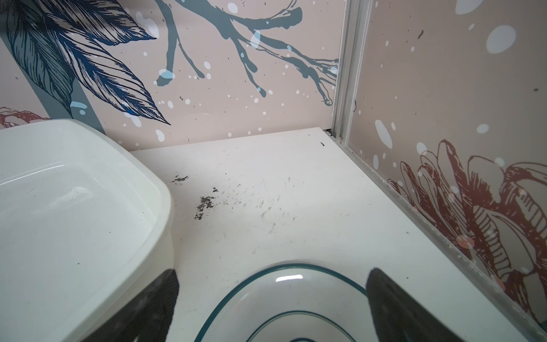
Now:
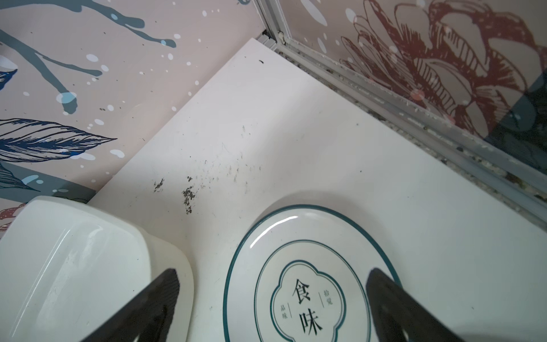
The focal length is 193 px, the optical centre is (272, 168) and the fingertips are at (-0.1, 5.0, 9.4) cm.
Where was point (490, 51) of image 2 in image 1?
out of view
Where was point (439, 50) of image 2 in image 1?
[507, 207]
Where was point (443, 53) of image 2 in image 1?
[511, 211]
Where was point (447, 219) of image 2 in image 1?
out of view
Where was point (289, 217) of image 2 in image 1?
[317, 278]
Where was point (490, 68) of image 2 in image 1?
out of view
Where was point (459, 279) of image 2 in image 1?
out of view
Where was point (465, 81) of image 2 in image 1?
[530, 247]
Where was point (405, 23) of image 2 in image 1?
[477, 172]
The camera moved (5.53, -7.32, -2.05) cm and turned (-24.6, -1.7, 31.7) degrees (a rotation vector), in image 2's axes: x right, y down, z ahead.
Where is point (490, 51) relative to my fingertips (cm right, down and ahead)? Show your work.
In image 1: out of view, so can't triangulate
Depth ≈ 15.9 cm
Right of the camera ≈ 18.1 cm
Down from the camera ≈ -9.1 cm
Offset = (right, down, depth) - fingertips = (18.1, -9.1, 15.9) - (-0.1, 5.0, 9.4) = (18.2, -14.1, 6.5) cm
Between the fingers? no
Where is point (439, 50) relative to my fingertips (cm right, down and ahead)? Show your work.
In image 1: (507, 207)
Lens distortion: small, but non-square pixels can throw off triangulation
Depth ≈ 19.2 cm
Right of the camera ≈ 16.7 cm
Down from the camera ≈ -11.0 cm
Offset = (right, down, depth) - fingertips = (16.7, -11.0, 19.2) - (-0.1, 5.0, 9.4) = (16.8, -16.0, 9.8) cm
Between the fingers? no
